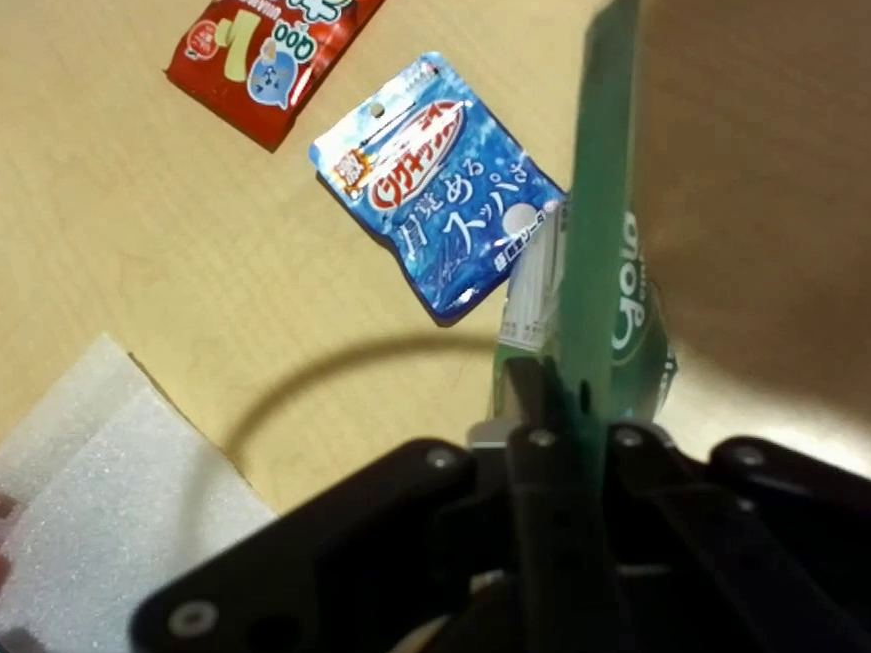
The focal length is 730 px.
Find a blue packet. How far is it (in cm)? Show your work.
Pixel: (431, 174)
Opposite edges: (377, 238), (507, 132)
Size in pixels = √((507 - 377)² + (238 - 132)²) = 168 px
Real size ≈ 8.4 cm
Depth = focal length · real size / size in pixels = 730 · 8.4 / 168 = 36.5 cm
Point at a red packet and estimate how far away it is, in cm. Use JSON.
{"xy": [275, 29], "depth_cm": 41.0}
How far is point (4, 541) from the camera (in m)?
0.364
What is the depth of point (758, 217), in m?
0.323
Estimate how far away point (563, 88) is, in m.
0.366
